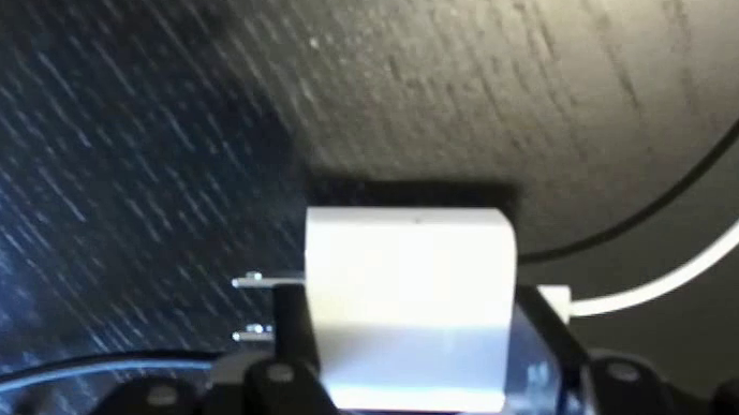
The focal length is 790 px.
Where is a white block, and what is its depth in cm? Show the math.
Position in the image: (412, 258)
Opposite edges: (307, 308), (511, 311)
Apparent size = sqrt((511 - 307)^2 + (311 - 308)^2) = 204 px
Real size ≈ 4.1 cm
Depth = focal length * real size / apparent size = 790 * 4.1 / 204 = 15.9 cm
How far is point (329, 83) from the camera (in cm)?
17.5
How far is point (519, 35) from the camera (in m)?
0.17
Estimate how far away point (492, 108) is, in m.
0.18
